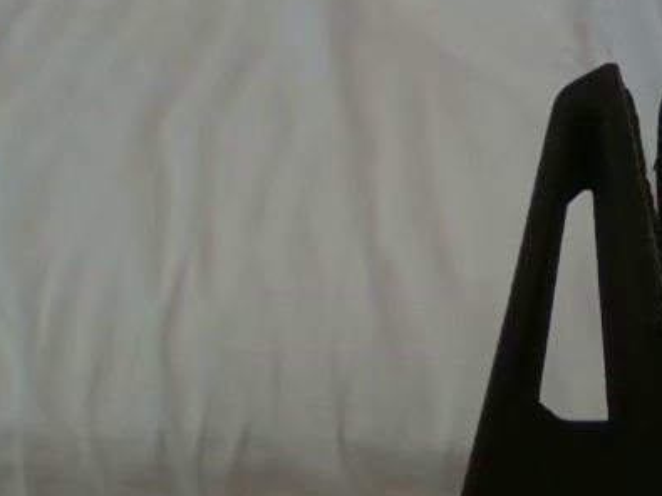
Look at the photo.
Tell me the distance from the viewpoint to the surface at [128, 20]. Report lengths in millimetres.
493
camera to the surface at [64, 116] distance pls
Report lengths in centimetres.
45.6
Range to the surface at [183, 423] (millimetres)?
372
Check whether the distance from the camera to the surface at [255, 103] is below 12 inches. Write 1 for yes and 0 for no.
0
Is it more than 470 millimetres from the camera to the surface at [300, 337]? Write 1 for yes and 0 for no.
0
